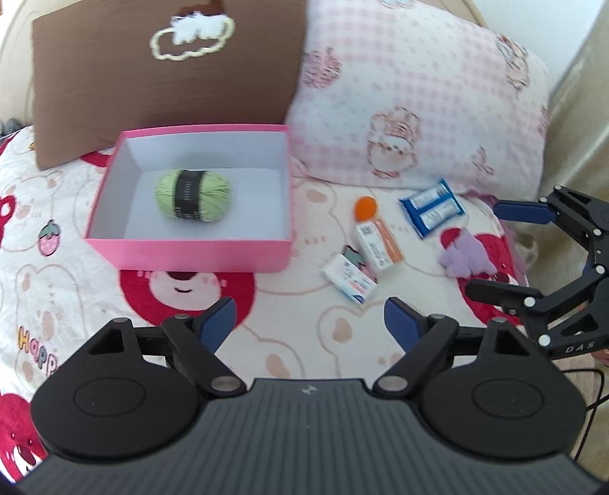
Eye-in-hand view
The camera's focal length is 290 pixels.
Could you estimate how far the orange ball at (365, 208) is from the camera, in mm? 471 mm
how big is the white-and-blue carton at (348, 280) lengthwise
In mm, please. 78 mm
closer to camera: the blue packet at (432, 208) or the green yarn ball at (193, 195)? The green yarn ball
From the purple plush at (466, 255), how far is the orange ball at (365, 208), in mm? 200 mm
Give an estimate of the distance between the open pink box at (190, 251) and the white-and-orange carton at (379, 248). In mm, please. 277 mm
